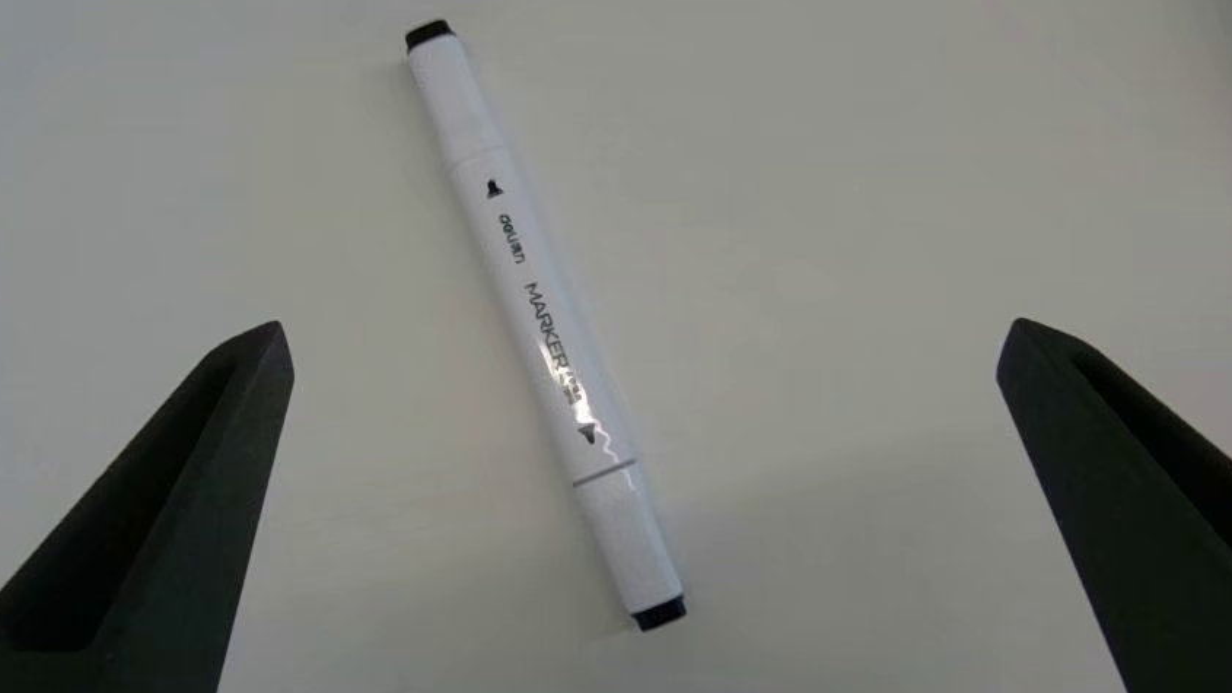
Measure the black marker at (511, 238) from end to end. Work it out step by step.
True size ≈ 15.3 cm
Edge pixels: (425, 25), (668, 623)
Size in pixels = √((668 − 425)² + (623 − 25)²) = 645 px
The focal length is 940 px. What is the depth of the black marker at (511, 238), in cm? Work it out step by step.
Distance from the camera = focal length × true size / size in pixels = 940 × 15.3 / 645 = 22.3 cm
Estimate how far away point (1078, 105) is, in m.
0.232
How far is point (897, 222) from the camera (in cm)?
23.1
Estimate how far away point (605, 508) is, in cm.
21.2
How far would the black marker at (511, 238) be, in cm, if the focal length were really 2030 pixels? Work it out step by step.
Distance from the camera = focal length × true size / size in pixels = 2030 × 15.3 / 645 = 48.2 cm
